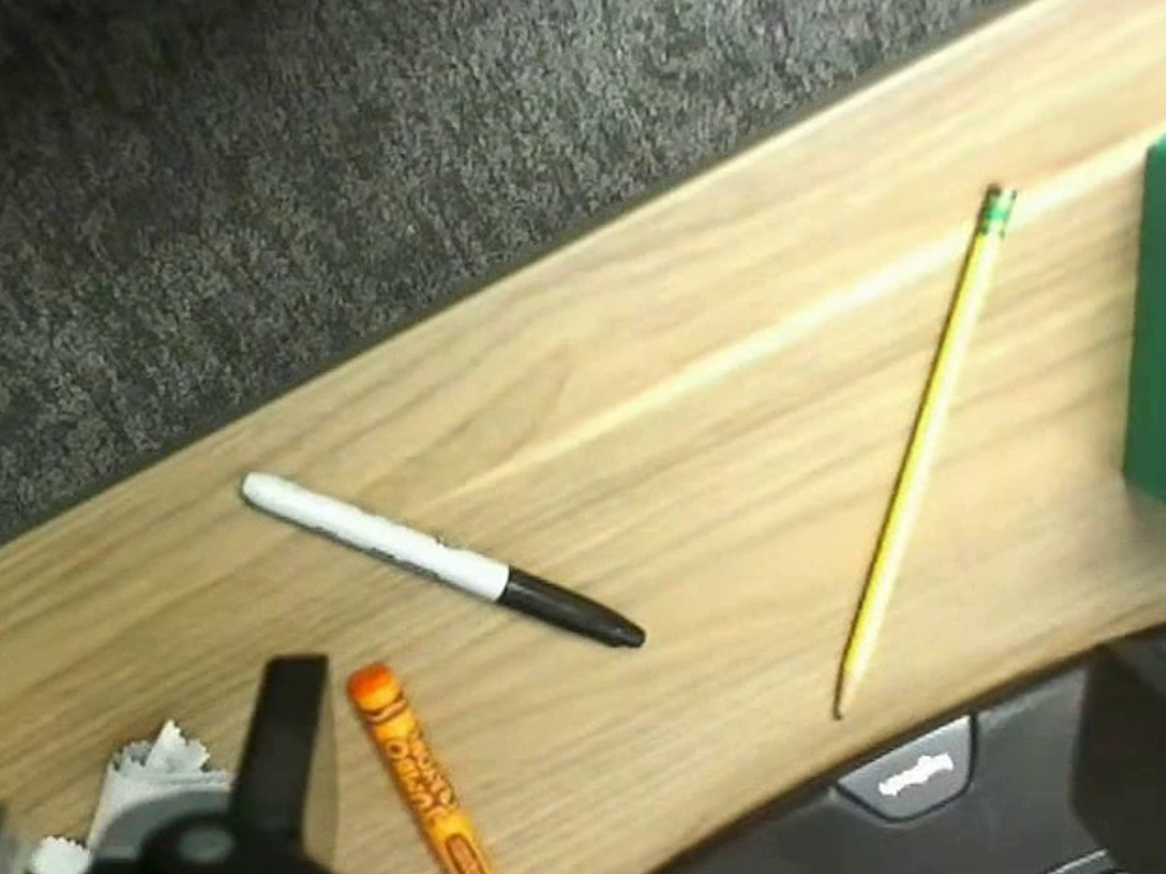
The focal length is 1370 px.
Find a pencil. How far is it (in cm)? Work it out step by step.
Location: (994, 199)
Endpoints: (838, 716), (1003, 187)
Apparent size = √((1003 - 838)² + (716 - 187)²) = 554 px
True size ≈ 17.4 cm
Depth = focal length · true size / apparent size = 1370 · 17.4 / 554 = 43.0 cm
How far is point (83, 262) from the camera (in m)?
1.131
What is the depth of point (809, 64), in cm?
110.6
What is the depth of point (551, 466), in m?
0.429
